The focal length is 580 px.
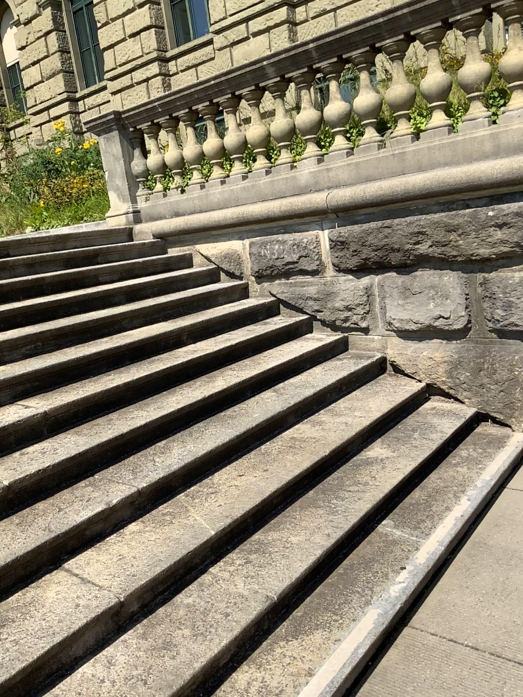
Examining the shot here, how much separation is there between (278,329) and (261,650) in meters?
2.68

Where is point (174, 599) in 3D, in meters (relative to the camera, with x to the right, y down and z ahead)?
(-0.32, 0.96, 2.16)

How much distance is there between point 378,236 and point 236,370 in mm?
1368

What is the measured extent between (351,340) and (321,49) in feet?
7.01

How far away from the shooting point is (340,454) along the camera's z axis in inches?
127

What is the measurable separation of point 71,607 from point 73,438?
968 mm

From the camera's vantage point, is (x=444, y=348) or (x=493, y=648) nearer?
(x=493, y=648)

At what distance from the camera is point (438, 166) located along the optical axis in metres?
3.77

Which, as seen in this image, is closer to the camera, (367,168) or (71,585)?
(71,585)

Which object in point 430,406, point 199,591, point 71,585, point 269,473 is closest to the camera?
point 71,585

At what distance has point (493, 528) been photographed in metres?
2.85

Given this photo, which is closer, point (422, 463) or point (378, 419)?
point (422, 463)

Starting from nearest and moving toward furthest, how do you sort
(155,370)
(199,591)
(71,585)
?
(71,585) → (199,591) → (155,370)

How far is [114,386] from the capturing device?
3.31 meters

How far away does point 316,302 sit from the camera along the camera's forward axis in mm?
4469

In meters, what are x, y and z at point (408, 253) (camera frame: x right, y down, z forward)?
(1.01, -0.60, 3.95)

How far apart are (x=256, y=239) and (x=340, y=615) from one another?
309 centimetres

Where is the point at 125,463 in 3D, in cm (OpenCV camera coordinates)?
(-63, 57, 273)

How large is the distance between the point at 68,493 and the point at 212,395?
113cm

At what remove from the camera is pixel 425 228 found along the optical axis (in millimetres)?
3812

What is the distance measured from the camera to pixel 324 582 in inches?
93.6

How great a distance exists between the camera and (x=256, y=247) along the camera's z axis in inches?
183

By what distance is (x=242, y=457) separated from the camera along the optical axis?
299 centimetres
